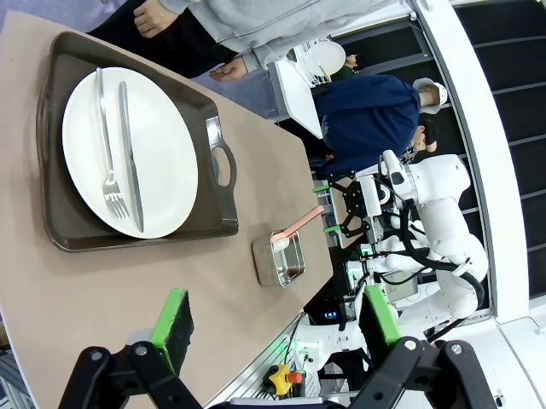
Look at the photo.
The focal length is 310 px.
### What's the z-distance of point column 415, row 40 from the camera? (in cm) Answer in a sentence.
Point column 415, row 40 has a depth from the camera of 372 cm.

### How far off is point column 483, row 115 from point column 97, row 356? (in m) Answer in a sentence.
The actual distance between point column 97, row 356 and point column 483, row 115 is close to 4.58 m.

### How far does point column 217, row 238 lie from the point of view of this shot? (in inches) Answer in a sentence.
Looking through the camera, point column 217, row 238 is about 23 in away.

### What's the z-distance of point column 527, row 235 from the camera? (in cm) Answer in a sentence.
Along the camera's viewing axis, point column 527, row 235 is 328 cm out.

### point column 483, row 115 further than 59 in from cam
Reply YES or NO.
YES

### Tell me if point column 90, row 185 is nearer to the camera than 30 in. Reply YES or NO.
YES

